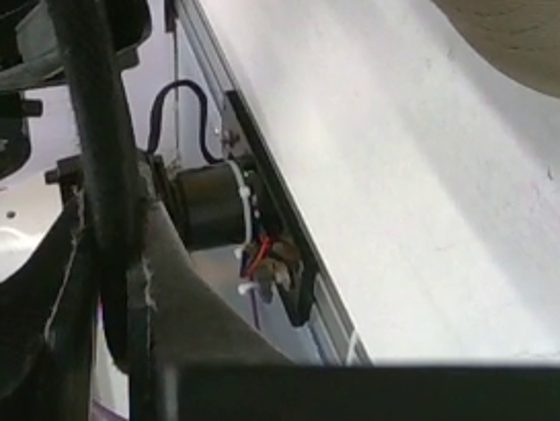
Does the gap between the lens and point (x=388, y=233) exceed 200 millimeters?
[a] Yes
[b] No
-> [a]
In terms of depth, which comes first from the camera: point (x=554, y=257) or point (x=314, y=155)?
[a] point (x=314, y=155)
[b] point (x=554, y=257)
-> [b]
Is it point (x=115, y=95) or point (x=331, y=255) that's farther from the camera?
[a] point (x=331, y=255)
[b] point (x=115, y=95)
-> [a]
